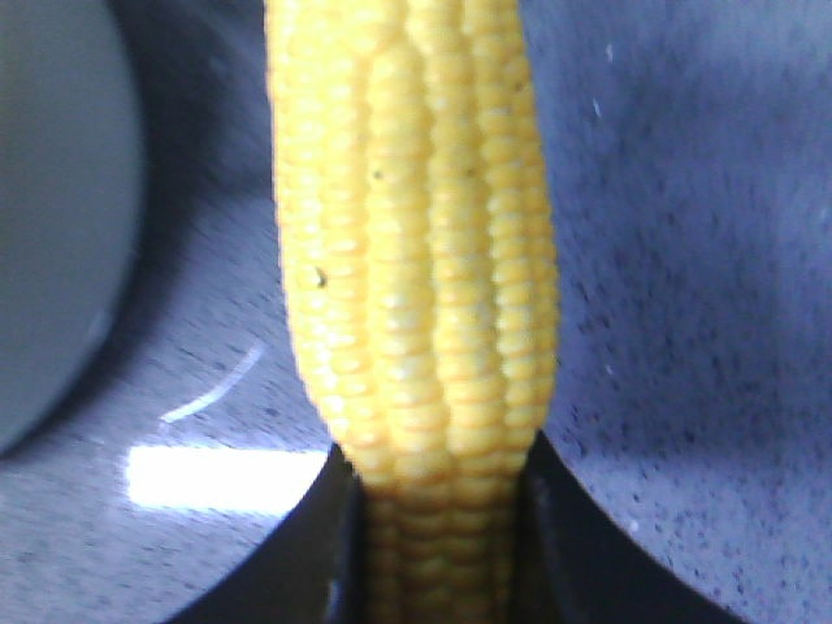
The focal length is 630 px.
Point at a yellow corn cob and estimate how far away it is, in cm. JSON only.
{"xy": [417, 250], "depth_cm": 8.9}
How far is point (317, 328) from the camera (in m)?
0.094
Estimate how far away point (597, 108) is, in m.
0.224
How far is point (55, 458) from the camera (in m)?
0.256
